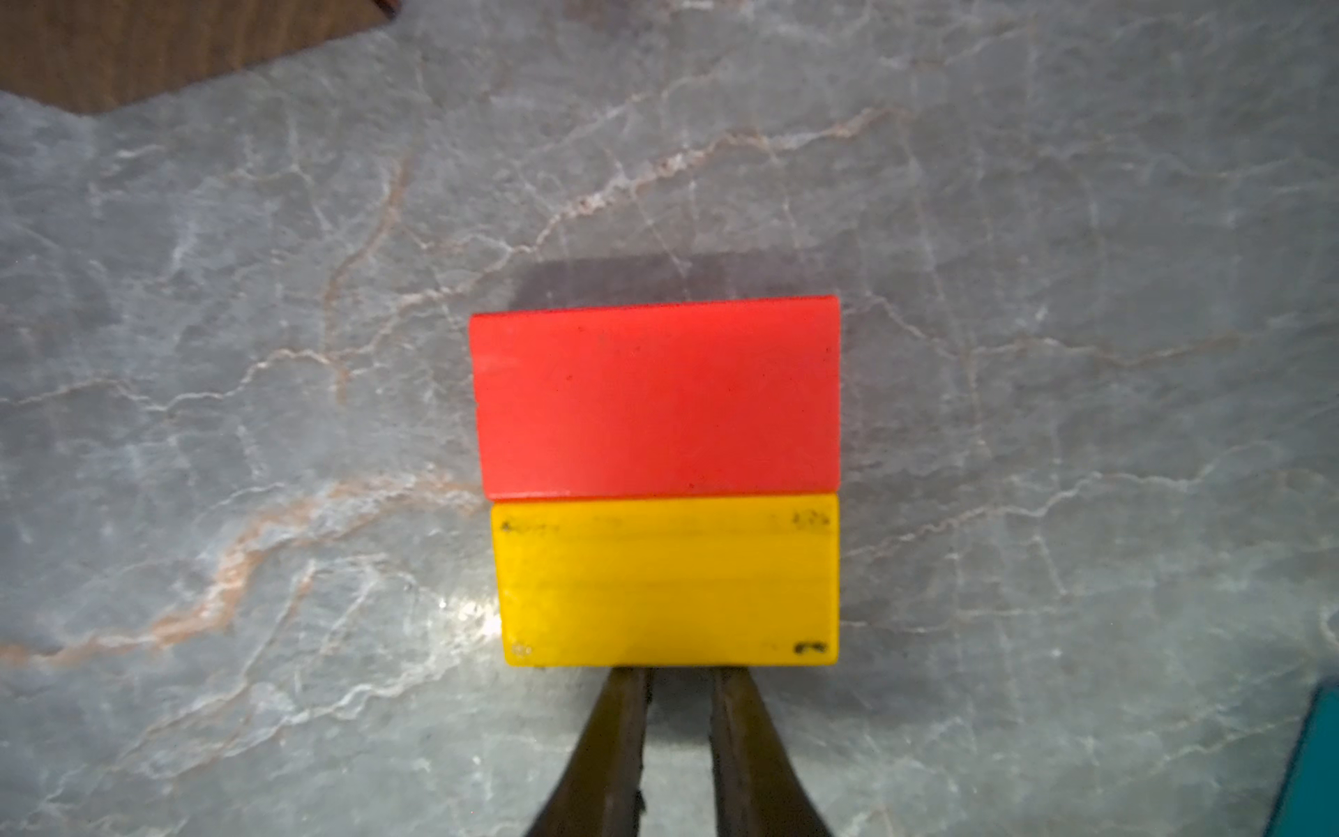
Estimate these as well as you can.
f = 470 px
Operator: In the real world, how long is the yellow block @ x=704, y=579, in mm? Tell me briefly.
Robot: At its longest, the yellow block @ x=704, y=579 measures roughly 55 mm.
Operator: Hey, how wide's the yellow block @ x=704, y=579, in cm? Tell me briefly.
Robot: From the image, the width of the yellow block @ x=704, y=579 is estimated at 2.7 cm.
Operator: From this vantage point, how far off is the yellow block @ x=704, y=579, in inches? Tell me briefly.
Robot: The range from the camera to the yellow block @ x=704, y=579 is 3.0 in.
